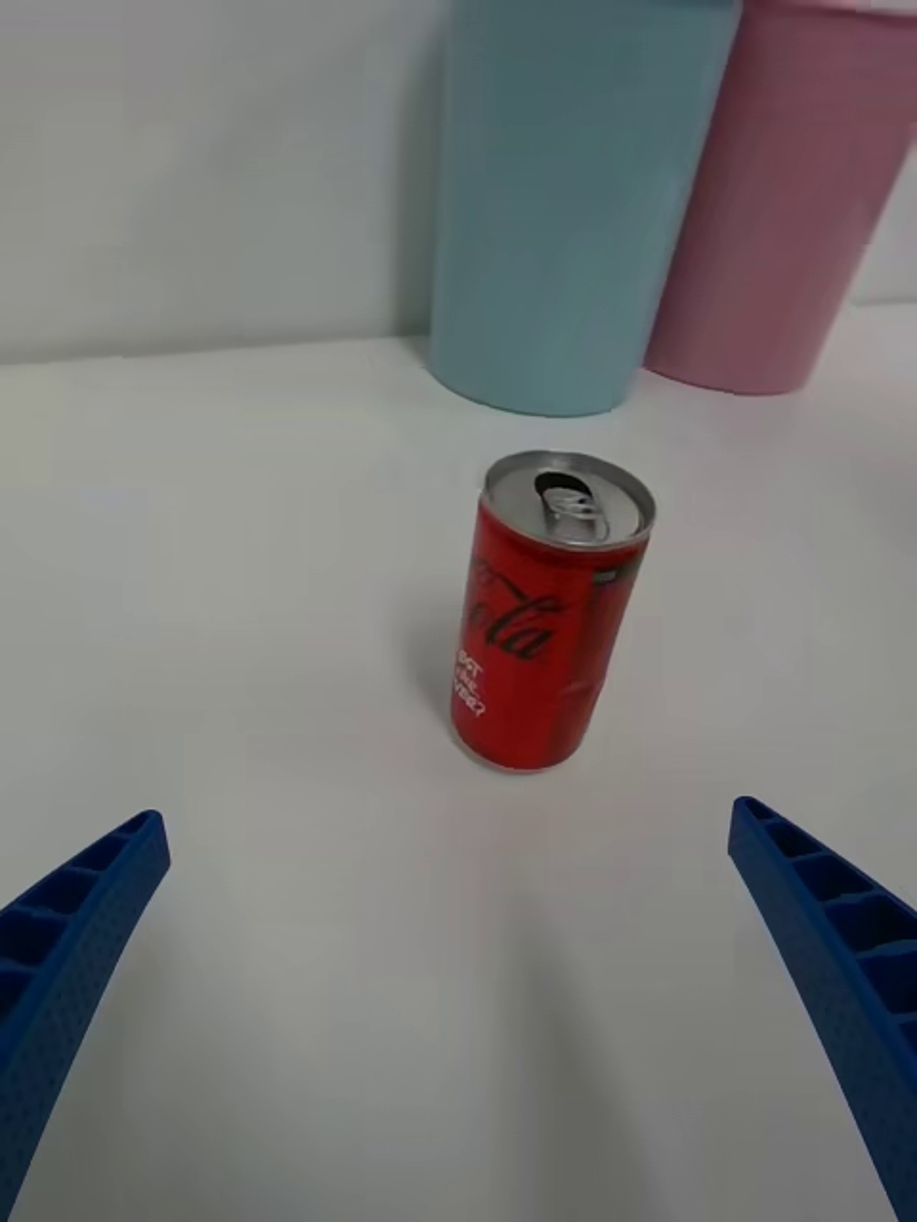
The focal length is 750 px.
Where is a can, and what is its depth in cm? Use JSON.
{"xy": [551, 611], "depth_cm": 21.7}
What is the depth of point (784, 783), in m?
0.27
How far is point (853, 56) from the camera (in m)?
0.41
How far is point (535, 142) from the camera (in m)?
0.39
